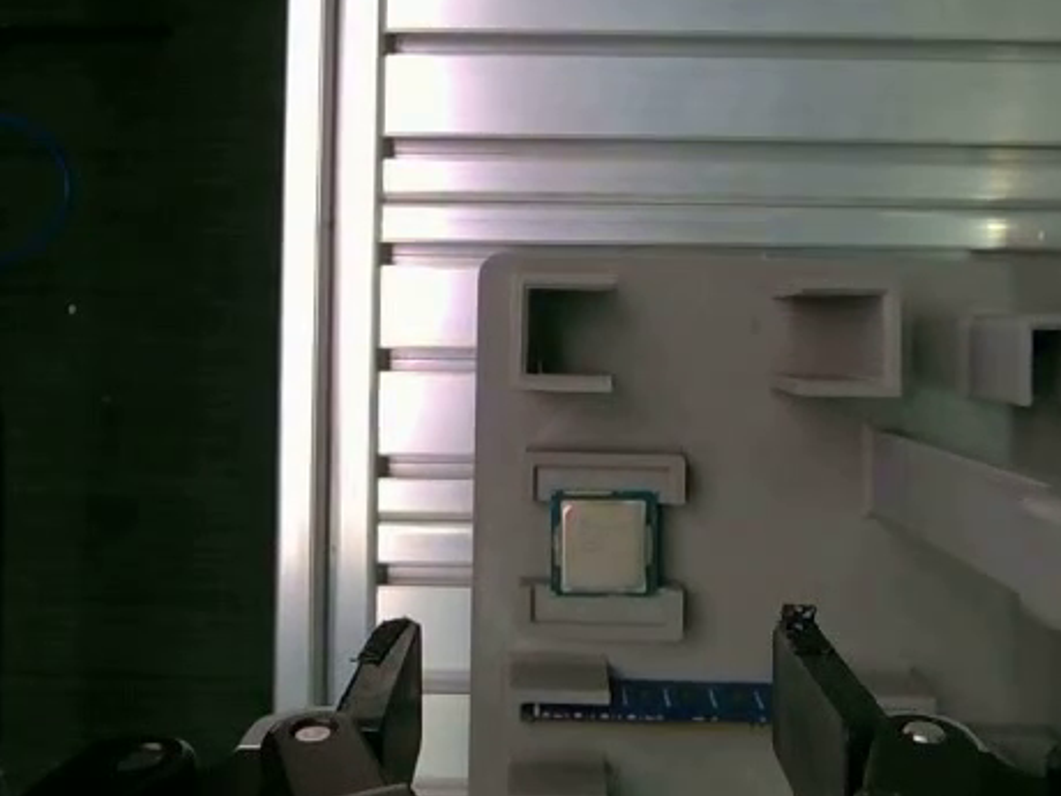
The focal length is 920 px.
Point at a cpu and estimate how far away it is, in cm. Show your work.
Position in the image: (603, 545)
Opposite edges: (552, 543), (658, 543)
Span in the image = 658 − 552 = 106 px
Real span ≈ 3.7 cm
Distance = focal length × real span ÷ span in the image = 920 × 3.7 ÷ 106 = 32.1 cm
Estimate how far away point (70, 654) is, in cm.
121.0
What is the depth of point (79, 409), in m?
1.222
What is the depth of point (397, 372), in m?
0.345
